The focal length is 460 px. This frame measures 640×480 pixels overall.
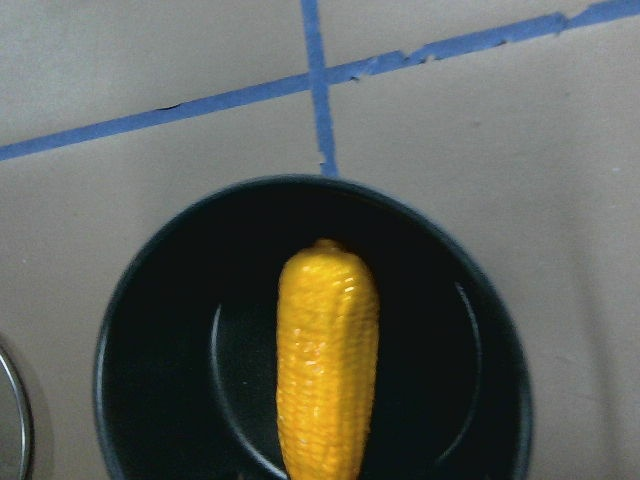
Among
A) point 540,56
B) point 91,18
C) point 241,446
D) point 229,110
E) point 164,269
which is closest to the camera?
point 164,269

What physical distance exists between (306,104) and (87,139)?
5.99 inches

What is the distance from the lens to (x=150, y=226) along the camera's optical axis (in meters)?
0.294

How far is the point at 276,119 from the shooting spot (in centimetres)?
27.3

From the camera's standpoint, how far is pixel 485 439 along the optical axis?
0.220m

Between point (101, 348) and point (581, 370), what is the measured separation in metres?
0.228

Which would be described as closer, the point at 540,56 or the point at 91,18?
the point at 540,56

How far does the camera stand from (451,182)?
0.811ft

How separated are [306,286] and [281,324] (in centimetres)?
2.6

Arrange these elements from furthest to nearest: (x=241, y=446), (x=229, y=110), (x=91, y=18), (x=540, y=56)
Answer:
1. (x=91, y=18)
2. (x=229, y=110)
3. (x=241, y=446)
4. (x=540, y=56)

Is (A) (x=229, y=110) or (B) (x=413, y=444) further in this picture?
(A) (x=229, y=110)

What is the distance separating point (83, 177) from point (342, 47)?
0.619 feet

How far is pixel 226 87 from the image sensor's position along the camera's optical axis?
11.06 inches

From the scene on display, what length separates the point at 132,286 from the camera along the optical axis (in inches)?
7.98

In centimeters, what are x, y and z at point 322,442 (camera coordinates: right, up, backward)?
(0.1, -9.6, -21.8)

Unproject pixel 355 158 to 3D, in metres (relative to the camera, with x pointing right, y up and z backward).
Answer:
(0.019, 0.045, -0.260)

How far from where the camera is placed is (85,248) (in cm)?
30.6

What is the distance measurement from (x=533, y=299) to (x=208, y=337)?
177mm

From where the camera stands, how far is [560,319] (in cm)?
23.4

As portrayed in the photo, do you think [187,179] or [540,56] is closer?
[540,56]

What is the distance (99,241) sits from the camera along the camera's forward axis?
30.3 cm

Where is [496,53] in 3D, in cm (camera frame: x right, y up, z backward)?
(9.2, 9.7, -24.2)

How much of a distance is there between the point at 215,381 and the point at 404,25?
22.5 centimetres
